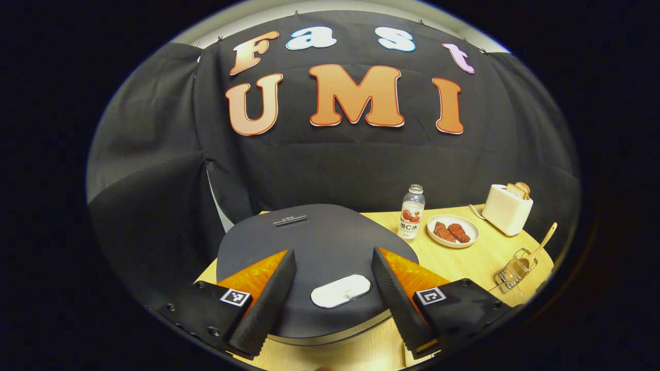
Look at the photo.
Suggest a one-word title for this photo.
Kitchenware
From where this photo was taken, how far away is the point at (417,158)? Round it.
The depth is 0.60 m.
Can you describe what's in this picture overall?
A wide, round fisheye view shows a light wooden table in front of a black cloth backdrop with large letters on it. On the table are a big dark appliance with a rounded lid, a bottle, a plate of reddish-brown food, a white toaster with bread, and a clear container with a handle or utensil sticking up. Two dark gripper fingers with orange inner parts reach in from the bottom.
How far do you reckon the point at (432,271) is from the rice cooker @ (314,253)? Round it.
The distance is about 0.35 m.
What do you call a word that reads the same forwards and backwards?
A palindrome
I'm trying to figure out if the point at (432,271) or the rice cooker @ (314,253) is closer to the camera. Which?
The nearer one is the rice cooker @ (314,253).
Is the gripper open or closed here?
The gripper is open, with a wide gap between its two fingers.
